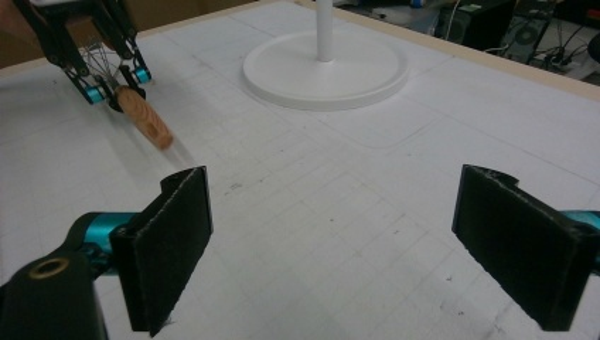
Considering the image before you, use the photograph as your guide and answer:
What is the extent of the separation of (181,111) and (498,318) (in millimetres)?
323

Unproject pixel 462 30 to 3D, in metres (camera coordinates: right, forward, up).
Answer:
(0.726, 1.365, 0.622)

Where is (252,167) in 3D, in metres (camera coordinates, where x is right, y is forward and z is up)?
(-0.040, 0.260, 0.001)

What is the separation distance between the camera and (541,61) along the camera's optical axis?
1.726 metres

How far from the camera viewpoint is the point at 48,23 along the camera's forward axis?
0.870ft

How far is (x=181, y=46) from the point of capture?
47.6 centimetres

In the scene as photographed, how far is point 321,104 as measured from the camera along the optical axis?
1.037 feet

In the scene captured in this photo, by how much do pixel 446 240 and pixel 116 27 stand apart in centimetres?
34.2

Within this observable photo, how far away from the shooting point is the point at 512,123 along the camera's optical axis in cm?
28.7

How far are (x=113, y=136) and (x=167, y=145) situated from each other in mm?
71

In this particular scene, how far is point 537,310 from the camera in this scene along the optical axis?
71 mm

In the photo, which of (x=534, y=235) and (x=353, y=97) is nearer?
(x=534, y=235)

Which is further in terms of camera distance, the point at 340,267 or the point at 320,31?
the point at 320,31

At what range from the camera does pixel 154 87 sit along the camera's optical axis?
0.378m

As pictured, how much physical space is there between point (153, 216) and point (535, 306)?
9.1 centimetres

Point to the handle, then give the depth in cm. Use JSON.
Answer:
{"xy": [145, 118], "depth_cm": 28.1}

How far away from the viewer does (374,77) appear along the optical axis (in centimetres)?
34.7

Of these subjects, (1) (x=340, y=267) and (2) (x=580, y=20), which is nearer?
(1) (x=340, y=267)
